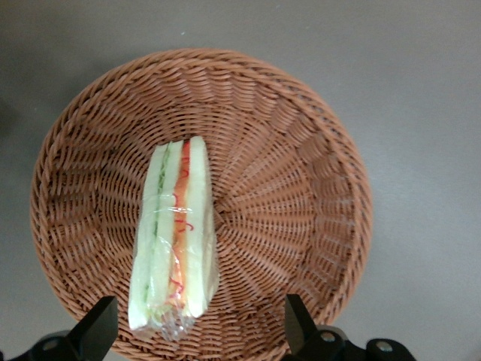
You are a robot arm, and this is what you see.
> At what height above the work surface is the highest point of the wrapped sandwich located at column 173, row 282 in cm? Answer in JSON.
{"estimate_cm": 12.9}
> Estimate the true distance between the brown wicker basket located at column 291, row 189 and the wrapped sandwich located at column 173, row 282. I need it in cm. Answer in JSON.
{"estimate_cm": 14.2}
